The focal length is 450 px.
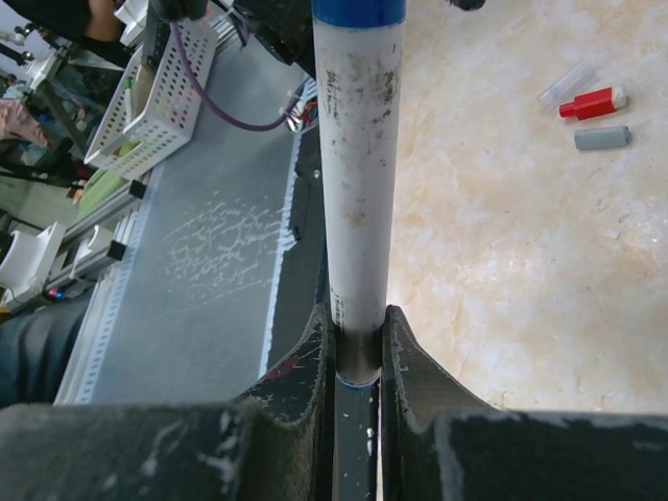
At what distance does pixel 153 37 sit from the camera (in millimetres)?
770

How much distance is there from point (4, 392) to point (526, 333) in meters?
0.968

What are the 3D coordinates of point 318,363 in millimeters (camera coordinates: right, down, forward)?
(-3, 24, 96)

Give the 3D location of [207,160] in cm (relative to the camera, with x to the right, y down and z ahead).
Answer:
(-18.6, -13.4, 69.0)

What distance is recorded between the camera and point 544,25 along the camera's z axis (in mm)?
351

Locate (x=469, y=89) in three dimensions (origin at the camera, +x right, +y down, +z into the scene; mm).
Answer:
(118, -140, 383)

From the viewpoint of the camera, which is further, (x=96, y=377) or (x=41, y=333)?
(x=41, y=333)

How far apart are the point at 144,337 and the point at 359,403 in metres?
0.545

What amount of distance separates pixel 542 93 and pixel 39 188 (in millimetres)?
4899

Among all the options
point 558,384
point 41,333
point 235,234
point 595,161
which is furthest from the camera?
point 41,333

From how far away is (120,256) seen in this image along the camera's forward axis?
29.86 inches

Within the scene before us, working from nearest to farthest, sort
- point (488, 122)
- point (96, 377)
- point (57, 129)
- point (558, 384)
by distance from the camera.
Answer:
point (558, 384), point (488, 122), point (96, 377), point (57, 129)

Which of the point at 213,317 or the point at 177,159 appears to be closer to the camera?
the point at 213,317

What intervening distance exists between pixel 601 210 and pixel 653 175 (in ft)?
0.111

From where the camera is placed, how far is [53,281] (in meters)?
0.883

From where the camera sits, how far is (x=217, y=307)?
503 mm

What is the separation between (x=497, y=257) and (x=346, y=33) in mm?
257

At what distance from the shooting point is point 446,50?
424mm

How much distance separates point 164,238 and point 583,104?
1.884 feet

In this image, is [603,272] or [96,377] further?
[96,377]

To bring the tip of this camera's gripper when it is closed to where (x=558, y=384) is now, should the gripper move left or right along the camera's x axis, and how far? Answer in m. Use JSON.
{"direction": "right", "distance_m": 0.115}

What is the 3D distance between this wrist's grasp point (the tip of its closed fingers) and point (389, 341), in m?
0.038

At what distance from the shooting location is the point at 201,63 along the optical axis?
2.742 feet

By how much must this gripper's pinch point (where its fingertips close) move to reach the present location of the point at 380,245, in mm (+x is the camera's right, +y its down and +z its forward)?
(0, -23, -48)

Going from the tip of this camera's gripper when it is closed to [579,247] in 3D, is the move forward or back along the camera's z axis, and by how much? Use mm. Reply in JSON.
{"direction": "forward", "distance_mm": 112}

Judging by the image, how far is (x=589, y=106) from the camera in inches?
11.10

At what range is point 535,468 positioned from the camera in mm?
31
